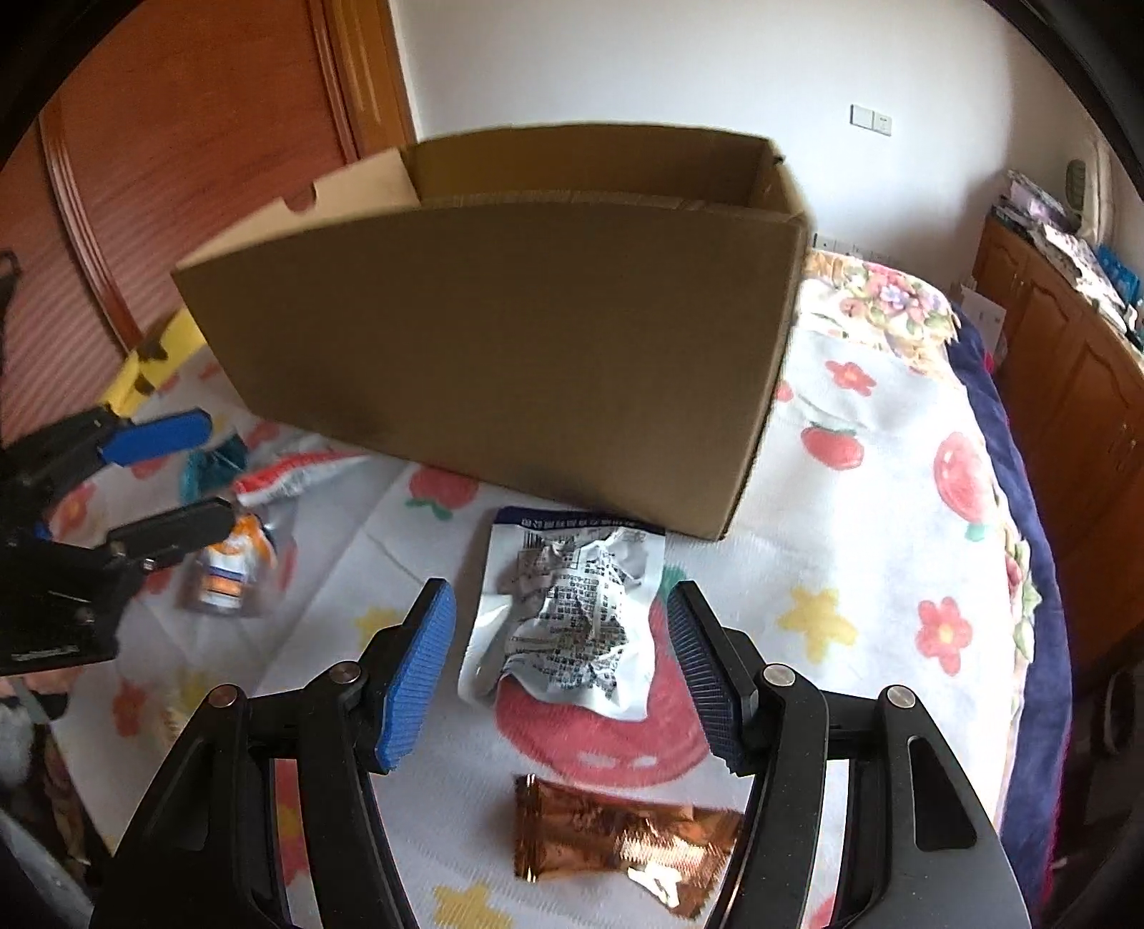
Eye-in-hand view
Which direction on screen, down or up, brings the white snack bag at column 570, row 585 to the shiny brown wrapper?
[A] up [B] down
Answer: B
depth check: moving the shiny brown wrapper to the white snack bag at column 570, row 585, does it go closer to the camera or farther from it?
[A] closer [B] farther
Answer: B
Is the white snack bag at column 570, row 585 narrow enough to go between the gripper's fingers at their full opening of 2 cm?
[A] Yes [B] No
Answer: B
